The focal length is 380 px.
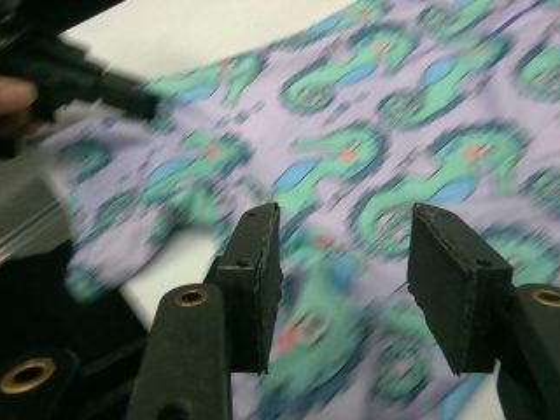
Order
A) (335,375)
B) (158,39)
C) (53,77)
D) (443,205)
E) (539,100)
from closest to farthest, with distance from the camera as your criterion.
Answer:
(335,375) → (443,205) → (539,100) → (53,77) → (158,39)

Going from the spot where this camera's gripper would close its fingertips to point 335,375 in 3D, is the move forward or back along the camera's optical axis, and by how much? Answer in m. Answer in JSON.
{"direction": "forward", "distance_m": 0.050}

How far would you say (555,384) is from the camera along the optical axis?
0.05 meters

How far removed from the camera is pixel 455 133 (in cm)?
22.5

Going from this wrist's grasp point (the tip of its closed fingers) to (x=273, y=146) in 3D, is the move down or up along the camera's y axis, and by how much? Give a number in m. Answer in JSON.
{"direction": "up", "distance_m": 0.050}

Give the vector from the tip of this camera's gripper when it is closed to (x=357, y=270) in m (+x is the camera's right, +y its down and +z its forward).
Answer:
(0.021, 0.024, 0.079)

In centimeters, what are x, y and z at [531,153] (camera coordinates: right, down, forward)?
(14.2, -3.2, 20.2)

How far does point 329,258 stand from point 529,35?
9.14 inches

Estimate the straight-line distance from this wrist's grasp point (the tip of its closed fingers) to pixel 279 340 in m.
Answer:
0.09

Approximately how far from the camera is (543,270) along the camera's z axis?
0.16 m

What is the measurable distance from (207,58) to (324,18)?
117mm

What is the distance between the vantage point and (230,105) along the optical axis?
0.998 feet

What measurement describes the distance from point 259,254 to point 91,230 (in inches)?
8.27

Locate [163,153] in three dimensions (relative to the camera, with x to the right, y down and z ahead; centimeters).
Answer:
(-8.5, -4.2, 29.0)

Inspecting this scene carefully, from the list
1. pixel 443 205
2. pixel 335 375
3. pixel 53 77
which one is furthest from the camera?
pixel 53 77

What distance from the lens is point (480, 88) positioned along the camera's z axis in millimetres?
245

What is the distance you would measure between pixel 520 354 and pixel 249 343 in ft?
0.16

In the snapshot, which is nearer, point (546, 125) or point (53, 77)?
point (546, 125)

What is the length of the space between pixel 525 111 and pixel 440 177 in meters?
0.08

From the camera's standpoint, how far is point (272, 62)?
32.9 cm

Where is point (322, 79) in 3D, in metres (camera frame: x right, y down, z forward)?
(0.034, -0.102, 0.295)

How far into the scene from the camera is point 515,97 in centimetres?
23.3

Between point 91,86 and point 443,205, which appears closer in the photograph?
point 443,205

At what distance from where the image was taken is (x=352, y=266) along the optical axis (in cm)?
19.2

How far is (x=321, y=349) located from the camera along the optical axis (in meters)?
0.17

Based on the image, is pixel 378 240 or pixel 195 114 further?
pixel 195 114

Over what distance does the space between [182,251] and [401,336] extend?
5.22 inches
